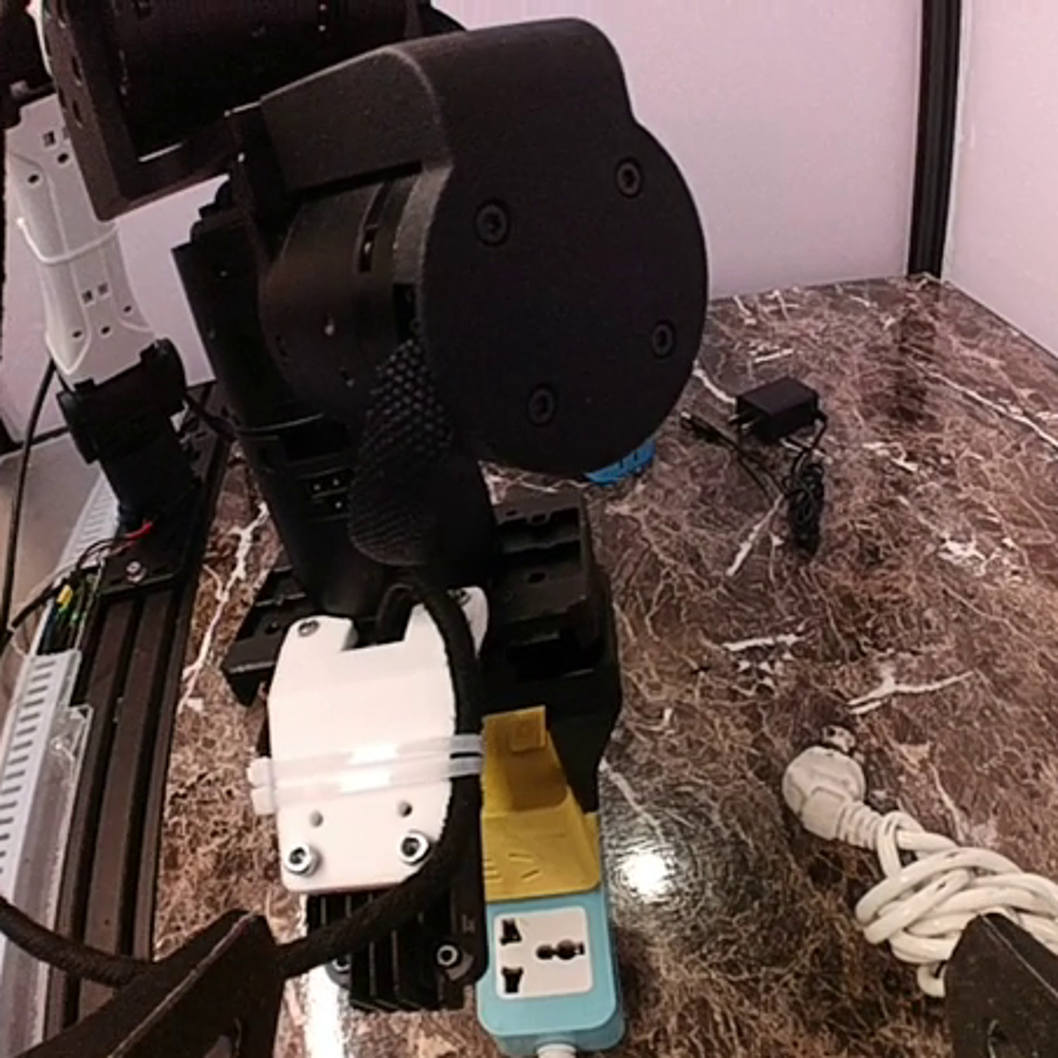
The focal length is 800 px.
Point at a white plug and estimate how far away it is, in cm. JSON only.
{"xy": [820, 782], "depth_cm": 30.5}
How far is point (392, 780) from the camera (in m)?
0.153
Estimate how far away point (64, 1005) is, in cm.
26.3
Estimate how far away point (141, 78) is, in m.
0.112
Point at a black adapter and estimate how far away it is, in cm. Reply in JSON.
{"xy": [780, 408], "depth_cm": 53.2}
